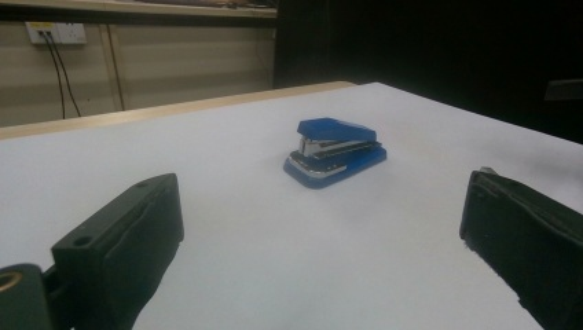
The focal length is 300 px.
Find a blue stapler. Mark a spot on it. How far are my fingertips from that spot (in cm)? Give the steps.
Where the fingertips would meet: at (317, 185), depth ≈ 11.4 cm
Blue stapler: at (341, 149), depth ≈ 33.4 cm
Ahead = object depth − fingertip depth = 33.4 − 11.4 = 22.0 cm
Right of the fingertips ≈ 4.6 cm
Down from the fingertips ≈ -2.5 cm
Straight-line distance = √(ahead² + right² + down²) = √(22.0² + 4.6² + (-2.5)²) = 22.6 cm
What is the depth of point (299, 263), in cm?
22.0
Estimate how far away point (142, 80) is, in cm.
142.1
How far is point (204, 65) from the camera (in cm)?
160.0
